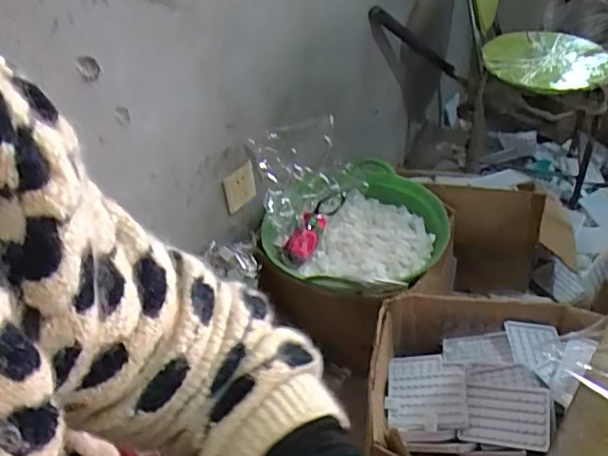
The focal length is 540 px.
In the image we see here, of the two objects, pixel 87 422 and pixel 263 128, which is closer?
pixel 87 422

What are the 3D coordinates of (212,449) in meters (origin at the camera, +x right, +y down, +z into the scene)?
(-0.051, 0.123, 0.298)

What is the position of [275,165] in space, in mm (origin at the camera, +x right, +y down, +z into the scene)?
(-61, -133, 1147)

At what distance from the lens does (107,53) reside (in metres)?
0.784

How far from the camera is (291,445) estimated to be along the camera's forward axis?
10.78 inches

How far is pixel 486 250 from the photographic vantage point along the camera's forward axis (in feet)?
4.205

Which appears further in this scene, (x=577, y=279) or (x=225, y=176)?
(x=577, y=279)

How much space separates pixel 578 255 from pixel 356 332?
77.1 cm

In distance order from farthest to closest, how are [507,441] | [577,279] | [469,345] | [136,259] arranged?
[577,279]
[469,345]
[507,441]
[136,259]

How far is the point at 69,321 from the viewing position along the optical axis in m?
0.222

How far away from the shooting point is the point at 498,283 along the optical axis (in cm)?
137.7

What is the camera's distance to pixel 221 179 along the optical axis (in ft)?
3.626

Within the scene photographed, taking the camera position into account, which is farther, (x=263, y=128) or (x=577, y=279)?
(x=577, y=279)

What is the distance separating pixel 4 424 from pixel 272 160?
3.207 feet

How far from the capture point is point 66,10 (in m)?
0.714

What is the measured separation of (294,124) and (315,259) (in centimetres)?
28.2

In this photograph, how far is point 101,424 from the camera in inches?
11.01

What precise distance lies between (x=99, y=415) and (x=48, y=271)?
10.7cm

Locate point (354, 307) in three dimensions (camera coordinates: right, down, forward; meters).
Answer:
(0.098, 0.154, 1.043)

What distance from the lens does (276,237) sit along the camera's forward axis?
3.795ft

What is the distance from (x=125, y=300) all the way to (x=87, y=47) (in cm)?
60.2

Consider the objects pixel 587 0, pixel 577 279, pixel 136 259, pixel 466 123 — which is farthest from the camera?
pixel 466 123

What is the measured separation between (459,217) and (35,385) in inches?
46.01
